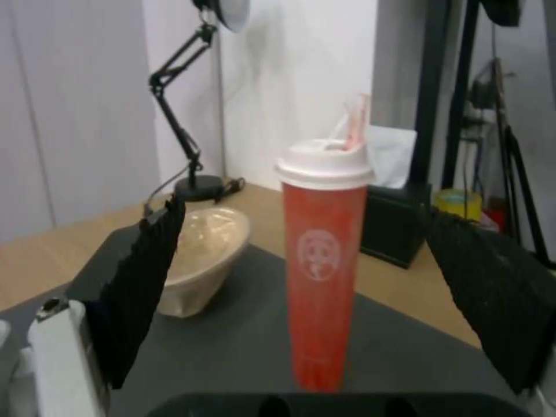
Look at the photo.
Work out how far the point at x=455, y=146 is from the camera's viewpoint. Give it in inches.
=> 43.6 in
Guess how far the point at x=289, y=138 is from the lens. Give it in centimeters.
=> 80.8 cm
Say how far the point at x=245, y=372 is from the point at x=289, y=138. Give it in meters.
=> 0.568 m
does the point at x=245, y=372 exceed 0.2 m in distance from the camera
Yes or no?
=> Yes
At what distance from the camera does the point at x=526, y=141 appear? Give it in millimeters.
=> 2040 mm
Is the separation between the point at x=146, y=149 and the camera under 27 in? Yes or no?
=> No
